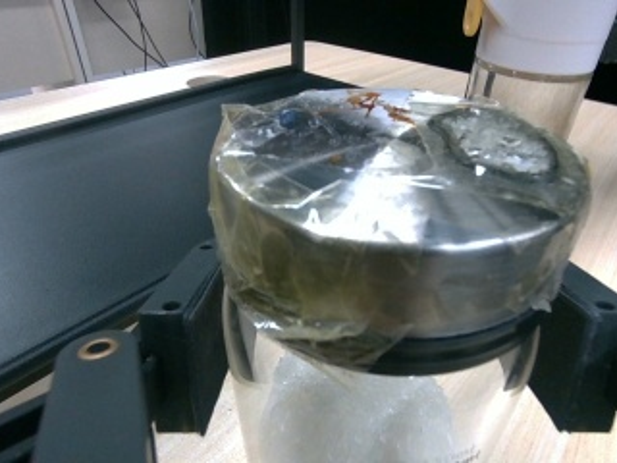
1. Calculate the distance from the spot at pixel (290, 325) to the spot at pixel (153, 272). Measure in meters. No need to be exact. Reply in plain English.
Somewhere around 0.18m.
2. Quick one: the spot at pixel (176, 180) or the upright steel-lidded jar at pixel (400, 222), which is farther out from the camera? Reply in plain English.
The spot at pixel (176, 180) is deeper.
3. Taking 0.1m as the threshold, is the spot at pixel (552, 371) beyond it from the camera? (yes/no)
no
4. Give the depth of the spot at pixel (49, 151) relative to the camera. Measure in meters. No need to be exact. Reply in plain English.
Close to 0.33m.
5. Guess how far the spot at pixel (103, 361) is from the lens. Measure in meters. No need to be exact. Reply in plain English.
Depth: 0.06m.
